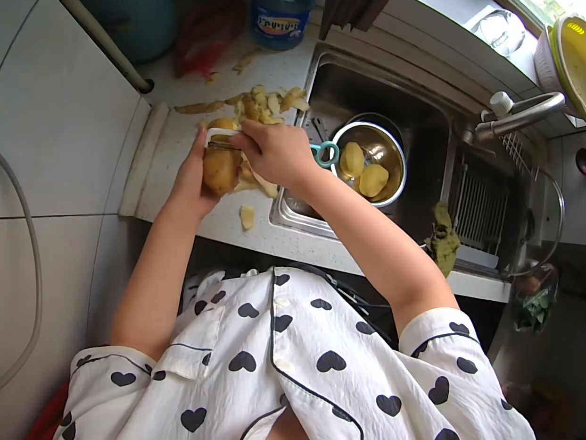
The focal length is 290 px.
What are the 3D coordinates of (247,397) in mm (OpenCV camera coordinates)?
(-32, 136, 190)

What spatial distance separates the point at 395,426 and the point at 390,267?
0.179 meters

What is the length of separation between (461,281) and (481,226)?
0.269 metres

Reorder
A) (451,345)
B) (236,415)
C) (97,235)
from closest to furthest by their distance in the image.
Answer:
(236,415)
(451,345)
(97,235)

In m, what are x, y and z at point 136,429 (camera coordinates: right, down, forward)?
(-0.111, 0.157, 0.148)

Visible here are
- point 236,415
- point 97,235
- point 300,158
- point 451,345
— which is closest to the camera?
point 236,415

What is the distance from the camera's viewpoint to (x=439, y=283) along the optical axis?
29.2 cm

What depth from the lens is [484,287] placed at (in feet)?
2.100

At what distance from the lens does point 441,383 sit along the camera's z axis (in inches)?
7.41

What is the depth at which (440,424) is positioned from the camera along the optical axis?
14.7 centimetres

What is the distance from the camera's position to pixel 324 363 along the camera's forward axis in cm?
22.1

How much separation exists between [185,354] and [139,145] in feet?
1.295

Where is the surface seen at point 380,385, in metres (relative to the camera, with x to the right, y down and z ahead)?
(0.075, 0.136, 0.204)

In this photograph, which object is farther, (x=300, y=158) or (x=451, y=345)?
(x=300, y=158)

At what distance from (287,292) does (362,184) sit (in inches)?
18.72

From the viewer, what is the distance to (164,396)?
0.611 feet

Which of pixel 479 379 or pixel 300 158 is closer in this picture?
pixel 479 379

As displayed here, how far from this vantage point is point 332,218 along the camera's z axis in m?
0.344

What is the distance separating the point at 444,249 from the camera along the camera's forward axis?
62.0cm

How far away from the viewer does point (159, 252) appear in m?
0.329

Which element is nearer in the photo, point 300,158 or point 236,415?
point 236,415

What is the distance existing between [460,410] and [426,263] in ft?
0.575

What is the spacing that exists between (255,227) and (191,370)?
357 millimetres
